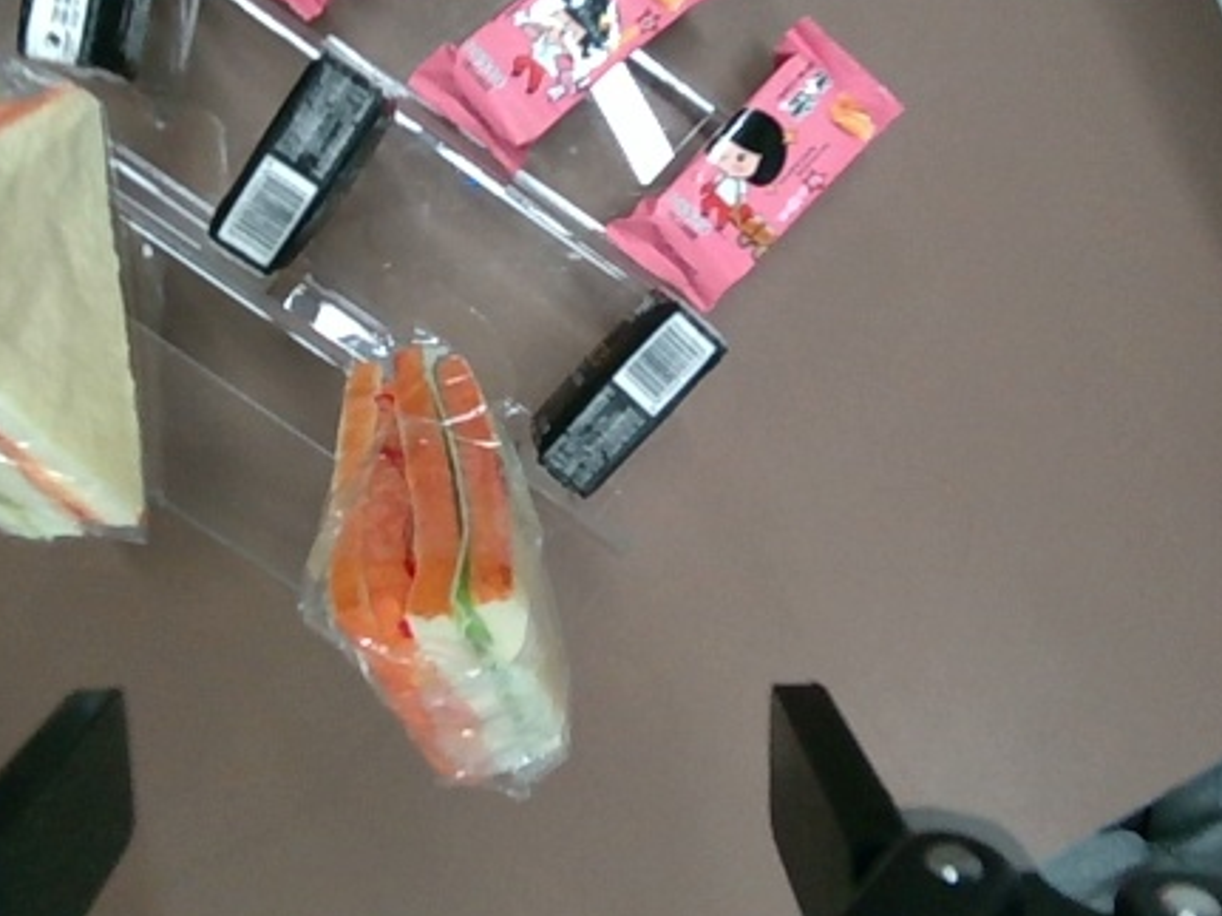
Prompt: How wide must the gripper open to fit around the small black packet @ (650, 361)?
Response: 34 mm wide.

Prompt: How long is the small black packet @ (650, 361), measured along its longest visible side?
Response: About 74 mm, I think.

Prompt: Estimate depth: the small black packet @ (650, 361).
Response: The small black packet @ (650, 361) sits about 373 mm away.

